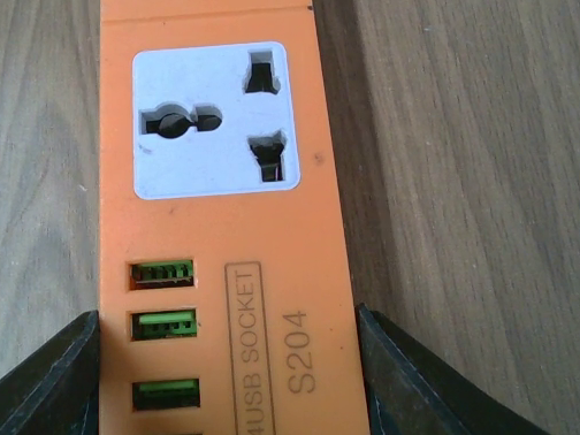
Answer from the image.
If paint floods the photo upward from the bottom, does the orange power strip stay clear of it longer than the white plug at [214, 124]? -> no
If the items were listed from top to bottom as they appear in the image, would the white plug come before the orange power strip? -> yes
